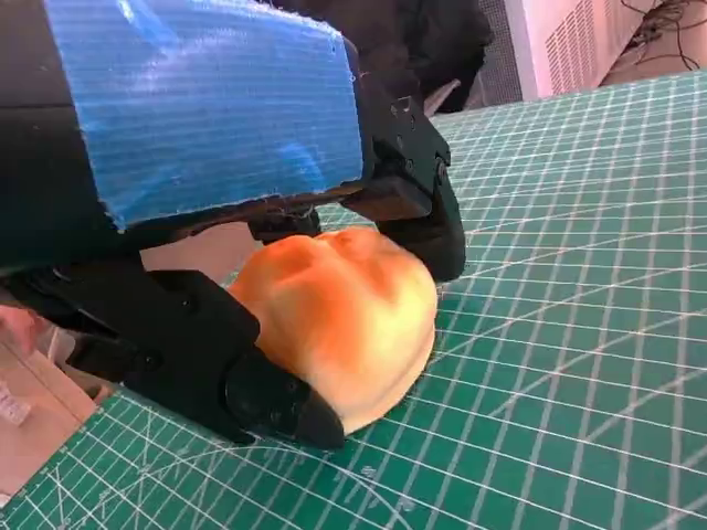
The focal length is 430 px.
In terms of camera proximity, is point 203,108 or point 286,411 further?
point 286,411

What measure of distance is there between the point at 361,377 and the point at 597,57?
1848 millimetres

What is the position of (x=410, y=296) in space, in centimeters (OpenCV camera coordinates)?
(1.7, 0.8, 12.7)

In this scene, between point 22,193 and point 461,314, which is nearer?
point 22,193

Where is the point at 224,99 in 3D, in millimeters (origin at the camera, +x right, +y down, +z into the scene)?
(-18, -24, 61)

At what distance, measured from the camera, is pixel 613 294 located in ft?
0.459

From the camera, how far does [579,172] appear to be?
200mm

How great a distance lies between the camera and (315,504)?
0.123 metres

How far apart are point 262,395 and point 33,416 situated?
0.528m

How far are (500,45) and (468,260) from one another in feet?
4.178

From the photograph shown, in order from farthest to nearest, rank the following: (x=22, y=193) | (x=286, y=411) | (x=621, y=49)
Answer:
(x=621, y=49) > (x=286, y=411) > (x=22, y=193)

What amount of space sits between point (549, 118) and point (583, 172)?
7.2 centimetres

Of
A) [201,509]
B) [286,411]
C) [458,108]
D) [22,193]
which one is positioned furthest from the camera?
[458,108]

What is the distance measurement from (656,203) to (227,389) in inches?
6.66

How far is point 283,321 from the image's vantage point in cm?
10.6

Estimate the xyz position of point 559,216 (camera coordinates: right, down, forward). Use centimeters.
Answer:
(8.7, -2.1, 18.1)

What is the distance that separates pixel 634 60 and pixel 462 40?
1.114 m

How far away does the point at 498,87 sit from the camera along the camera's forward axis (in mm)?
1347

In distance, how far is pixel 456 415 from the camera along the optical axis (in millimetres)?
128

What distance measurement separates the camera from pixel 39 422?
47.8 centimetres

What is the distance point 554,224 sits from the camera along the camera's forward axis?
178 mm

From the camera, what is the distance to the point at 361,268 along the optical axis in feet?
0.417

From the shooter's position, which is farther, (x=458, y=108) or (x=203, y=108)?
(x=458, y=108)
